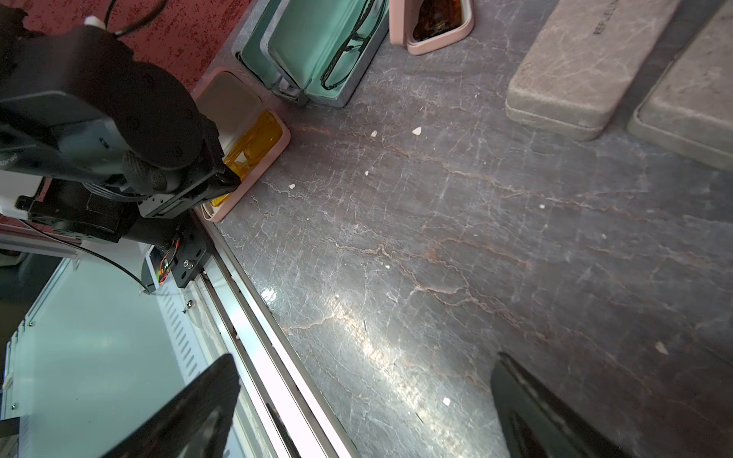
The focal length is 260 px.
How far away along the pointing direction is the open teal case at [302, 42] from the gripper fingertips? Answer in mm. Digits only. 305
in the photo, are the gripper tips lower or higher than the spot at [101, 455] higher
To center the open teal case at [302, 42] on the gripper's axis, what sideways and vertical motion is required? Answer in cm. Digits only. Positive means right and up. -7.4, 13.3
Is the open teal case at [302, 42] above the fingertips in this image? yes
